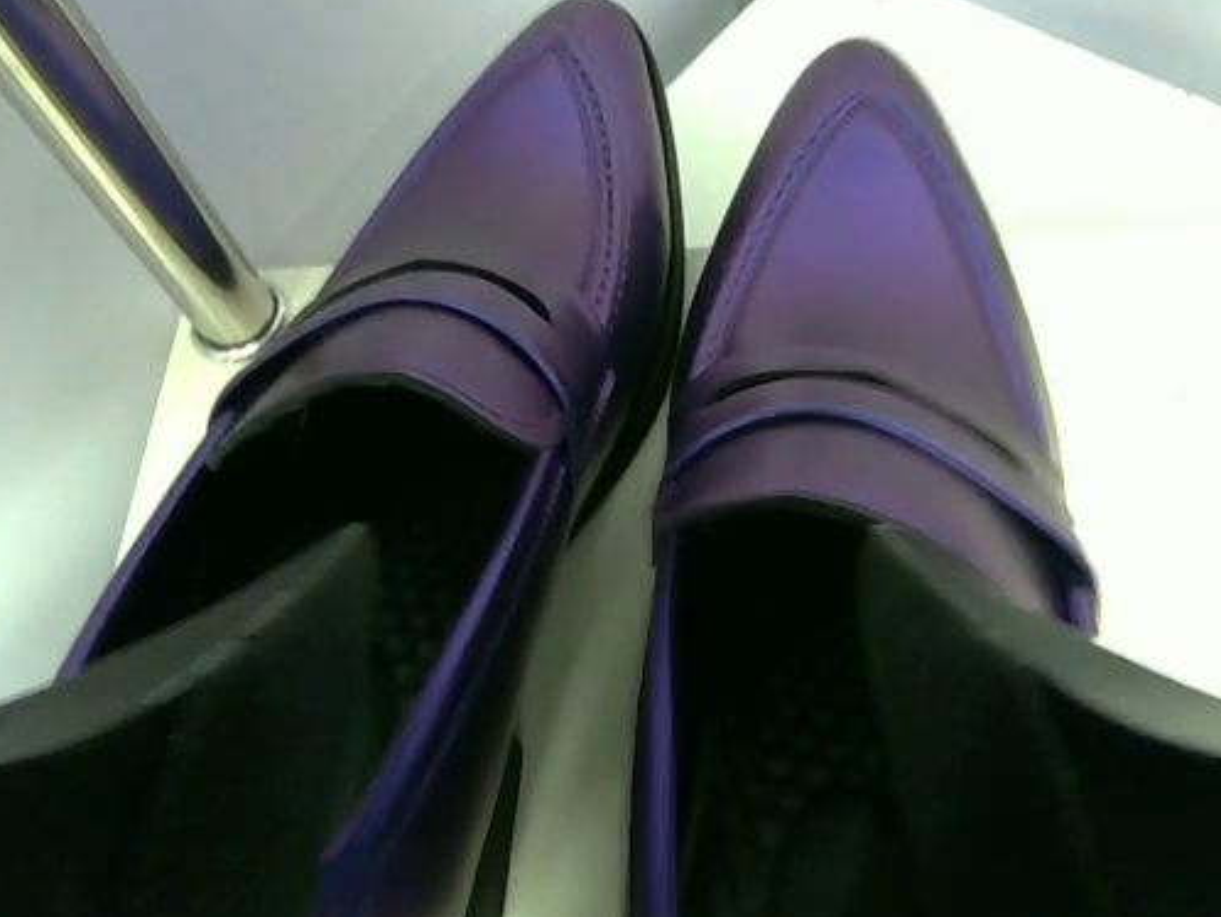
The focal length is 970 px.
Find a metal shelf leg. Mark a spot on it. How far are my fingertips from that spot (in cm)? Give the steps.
Where the fingertips would meet: pixel (618, 564), depth ≈ 14.9 cm
Metal shelf leg: pixel (77, 99), depth ≈ 20.6 cm
Forward = object depth - fingertip depth = 20.6 - 14.9 = 5.7 cm
Right of the fingertips ≈ -11.8 cm
Down from the fingertips ≈ -9.3 cm
Straight-line distance = √(forward² + right² + down²) = √(5.7² + (-11.8)² + (-9.3)²) = 16.1 cm
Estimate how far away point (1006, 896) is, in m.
0.09
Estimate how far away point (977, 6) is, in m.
0.43
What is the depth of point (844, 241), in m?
0.23
